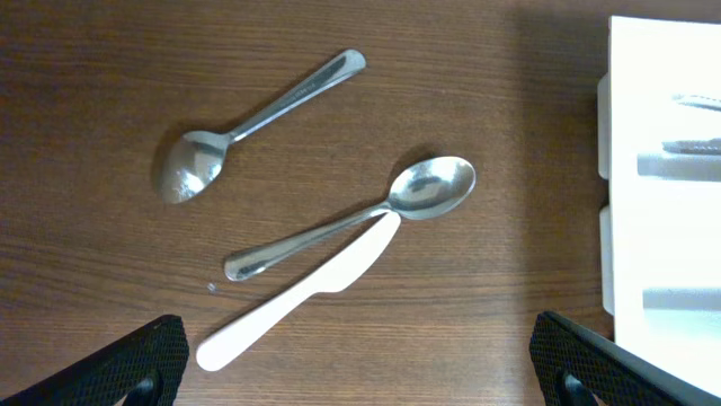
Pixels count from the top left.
end effector lateral offset to the white knife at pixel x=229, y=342 = Left: 9.3 cm.
gripper-frame in-plane fingertip move to the metal handle at pixel x=346, y=63 = Left: 1.1 cm, then up: 4.5 cm.
gap fingertips the spoon at pixel x=196, y=157 = 21.2 cm.
wrist image vertical delta from the gripper axis to the white knife = Down: 13.0 cm.
